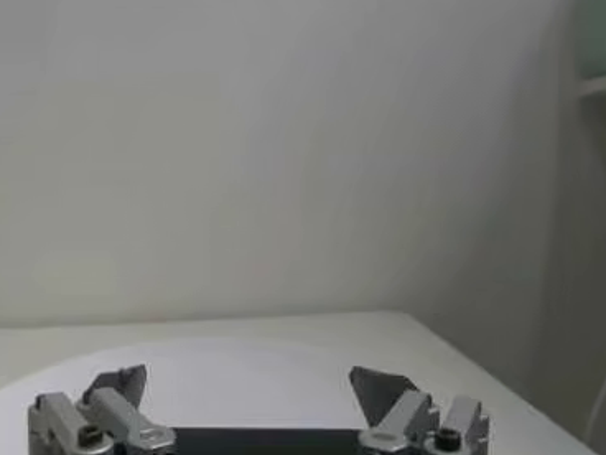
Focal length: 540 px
Tell me the distance from the viewpoint to the plate at (188, 376). In m, please. Answer in a sentence.
The depth of the plate at (188, 376) is 0.46 m.
Give me the depth of the surface at (603, 17). In m, please. Answer in a sentence.
Judging by eye, the surface at (603, 17) is 0.75 m from the camera.
How distant is the plate at (188, 376) from the surface at (603, 17) (m)? Answer in a sentence.
The direct distance between the surface at (603, 17) and the plate at (188, 376) works out to 0.68 m.
Quick one: depth of the surface at (229, 277) (m)? Answer in a sentence.
The surface at (229, 277) sits 0.69 m from the camera.
Let me know the depth of the surface at (71, 310). In m, please. Answer in a sentence.
The surface at (71, 310) lies at roughly 0.65 m from the camera.
So how far away from us is the surface at (302, 145) in this picture (m)? Answer in a sentence.
The image puts the surface at (302, 145) at a depth of 0.70 m.
i need the depth for the surface at (157, 262)
In m, please. Answer in a sentence.
Measured from the camera, the surface at (157, 262) is 0.67 m away.
